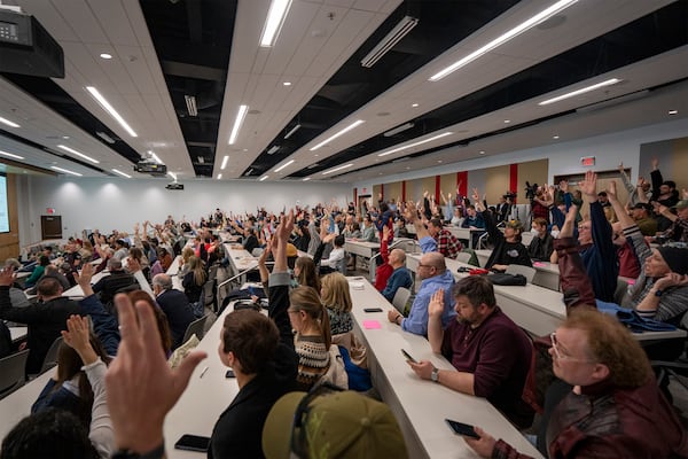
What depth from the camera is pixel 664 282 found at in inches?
104

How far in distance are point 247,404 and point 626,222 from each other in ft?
10.8

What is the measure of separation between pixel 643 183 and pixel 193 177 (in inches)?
786

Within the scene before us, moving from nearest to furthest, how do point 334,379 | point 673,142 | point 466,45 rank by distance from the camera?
point 334,379
point 466,45
point 673,142

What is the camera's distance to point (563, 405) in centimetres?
127

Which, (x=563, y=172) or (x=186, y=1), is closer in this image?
(x=186, y=1)

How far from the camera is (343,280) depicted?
279 centimetres

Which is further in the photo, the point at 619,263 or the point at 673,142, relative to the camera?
the point at 673,142

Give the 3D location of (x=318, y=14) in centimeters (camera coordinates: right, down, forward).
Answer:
(-25, -209, 333)

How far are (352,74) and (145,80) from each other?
3.30 meters

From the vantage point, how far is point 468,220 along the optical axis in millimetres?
10812

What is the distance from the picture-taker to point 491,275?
4.42 metres

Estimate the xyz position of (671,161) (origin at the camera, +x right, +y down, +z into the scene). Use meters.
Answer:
(7.42, -1.55, 7.78)

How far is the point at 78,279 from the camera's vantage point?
2812 millimetres

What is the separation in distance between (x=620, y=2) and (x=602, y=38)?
2.31 m

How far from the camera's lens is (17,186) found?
16.7 m

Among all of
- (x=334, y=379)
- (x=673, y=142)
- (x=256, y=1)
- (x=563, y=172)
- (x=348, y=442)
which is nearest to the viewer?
(x=348, y=442)

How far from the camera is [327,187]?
2434 cm

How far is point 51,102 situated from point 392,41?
22.6ft

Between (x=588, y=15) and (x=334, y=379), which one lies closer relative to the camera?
(x=334, y=379)

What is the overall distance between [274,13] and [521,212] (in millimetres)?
10865

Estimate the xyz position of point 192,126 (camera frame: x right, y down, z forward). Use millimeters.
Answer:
(-4545, -3070, 10266)

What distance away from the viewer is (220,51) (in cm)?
519
